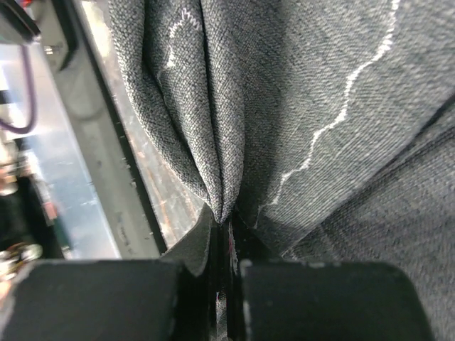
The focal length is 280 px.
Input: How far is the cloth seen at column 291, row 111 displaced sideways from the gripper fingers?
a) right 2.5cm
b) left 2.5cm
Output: a
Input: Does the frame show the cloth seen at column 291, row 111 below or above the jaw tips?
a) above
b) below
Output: a
